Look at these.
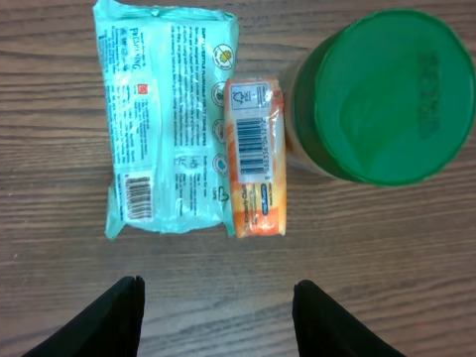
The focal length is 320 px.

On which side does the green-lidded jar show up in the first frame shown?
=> Right.
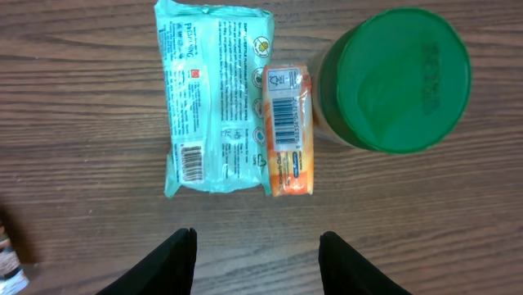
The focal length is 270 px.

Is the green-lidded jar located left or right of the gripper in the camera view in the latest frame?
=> Right.
